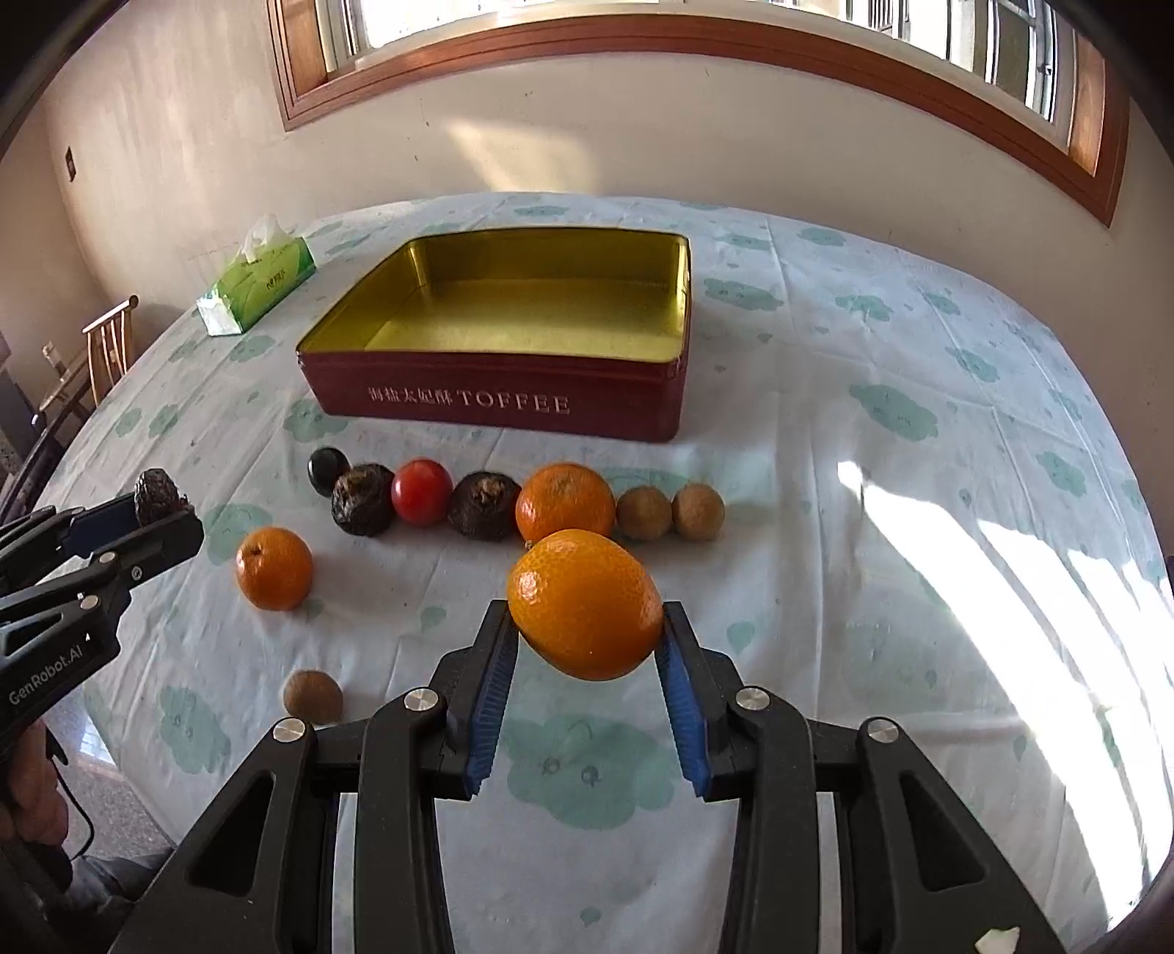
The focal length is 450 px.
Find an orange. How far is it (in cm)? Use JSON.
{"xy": [585, 604], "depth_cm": 9.8}
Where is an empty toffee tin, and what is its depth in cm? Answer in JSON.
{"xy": [507, 401], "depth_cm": 22.8}
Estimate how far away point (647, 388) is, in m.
0.205
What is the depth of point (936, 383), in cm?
26.0
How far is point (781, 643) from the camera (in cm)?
16.3
